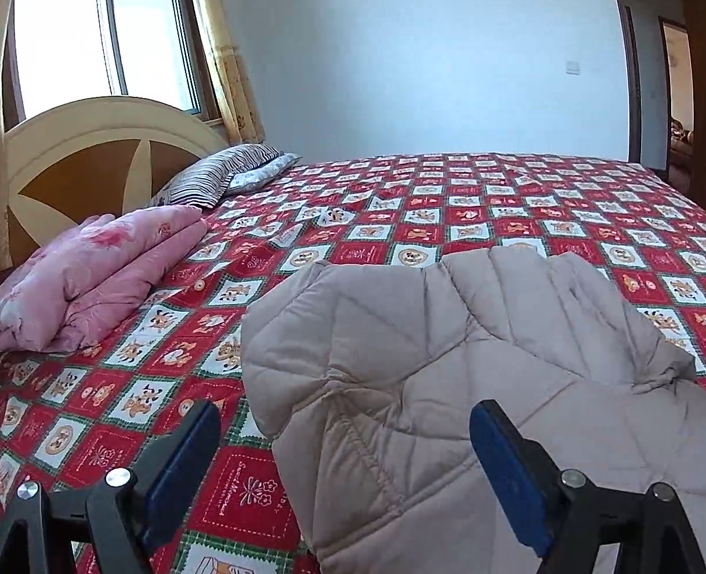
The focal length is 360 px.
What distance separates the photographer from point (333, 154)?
2.32 meters

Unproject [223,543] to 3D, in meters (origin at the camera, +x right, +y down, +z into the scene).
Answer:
(-0.099, 0.195, 0.209)

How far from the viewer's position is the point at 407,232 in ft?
2.25

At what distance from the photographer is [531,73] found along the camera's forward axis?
1.76 m

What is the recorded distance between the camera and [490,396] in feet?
0.60

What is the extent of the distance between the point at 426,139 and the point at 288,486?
2293mm

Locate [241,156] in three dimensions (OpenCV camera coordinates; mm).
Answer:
(-452, -537, 1342)

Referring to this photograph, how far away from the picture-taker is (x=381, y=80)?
2003 millimetres

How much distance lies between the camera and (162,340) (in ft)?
1.55

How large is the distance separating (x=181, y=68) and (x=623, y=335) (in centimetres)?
212.2

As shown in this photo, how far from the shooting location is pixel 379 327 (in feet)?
0.77

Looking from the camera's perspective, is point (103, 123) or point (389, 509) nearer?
point (389, 509)

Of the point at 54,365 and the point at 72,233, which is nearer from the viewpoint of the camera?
the point at 54,365

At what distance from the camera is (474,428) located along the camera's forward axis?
0.10 metres

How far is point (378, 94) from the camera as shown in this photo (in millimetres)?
2053

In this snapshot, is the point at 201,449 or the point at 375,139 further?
the point at 375,139

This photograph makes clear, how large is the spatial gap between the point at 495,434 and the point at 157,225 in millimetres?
802

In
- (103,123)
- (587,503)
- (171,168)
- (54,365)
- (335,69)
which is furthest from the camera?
(335,69)

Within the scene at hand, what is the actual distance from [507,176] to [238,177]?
0.94 m

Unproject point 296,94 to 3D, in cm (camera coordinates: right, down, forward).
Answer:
(-37.4, -130.2, 214.8)

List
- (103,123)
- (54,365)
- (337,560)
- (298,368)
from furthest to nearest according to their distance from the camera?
(103,123) → (54,365) → (298,368) → (337,560)

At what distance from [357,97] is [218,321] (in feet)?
6.72

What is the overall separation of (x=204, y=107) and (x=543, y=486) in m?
2.10
